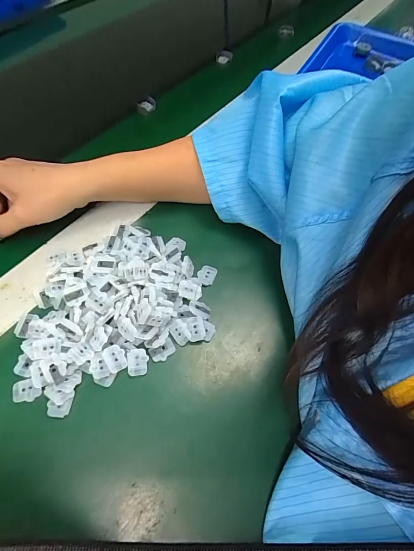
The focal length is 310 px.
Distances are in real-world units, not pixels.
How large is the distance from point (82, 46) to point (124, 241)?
0.594 metres

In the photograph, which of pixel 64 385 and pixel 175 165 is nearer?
pixel 64 385

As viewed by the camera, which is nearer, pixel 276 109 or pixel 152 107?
pixel 276 109

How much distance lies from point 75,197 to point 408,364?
0.299m

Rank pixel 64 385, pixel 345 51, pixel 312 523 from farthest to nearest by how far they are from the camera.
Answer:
pixel 345 51
pixel 64 385
pixel 312 523

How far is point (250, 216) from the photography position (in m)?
0.323

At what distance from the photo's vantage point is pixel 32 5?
57.0 centimetres

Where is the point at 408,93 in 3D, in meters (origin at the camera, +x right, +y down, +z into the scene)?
(0.142, -0.129, 0.221)

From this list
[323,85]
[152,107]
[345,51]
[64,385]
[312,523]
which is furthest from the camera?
[345,51]

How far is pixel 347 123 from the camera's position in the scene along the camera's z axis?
0.245m

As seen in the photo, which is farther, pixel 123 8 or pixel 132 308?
pixel 123 8

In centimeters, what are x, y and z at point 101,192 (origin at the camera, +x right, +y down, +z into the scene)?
(-10.4, -8.3, 31.1)

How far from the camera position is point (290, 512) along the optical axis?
20.3 centimetres

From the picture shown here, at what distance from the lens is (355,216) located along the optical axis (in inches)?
9.64

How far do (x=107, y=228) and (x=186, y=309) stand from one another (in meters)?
0.129

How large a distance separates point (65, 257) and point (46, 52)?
56.9 centimetres

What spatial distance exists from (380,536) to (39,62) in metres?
0.870

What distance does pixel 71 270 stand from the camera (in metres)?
0.295

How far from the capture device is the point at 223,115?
324 millimetres

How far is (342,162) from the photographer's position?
0.249 m

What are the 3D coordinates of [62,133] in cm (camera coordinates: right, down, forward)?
(-26.7, -26.2, 57.9)

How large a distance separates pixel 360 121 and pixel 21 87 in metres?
0.558

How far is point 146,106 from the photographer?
451 mm
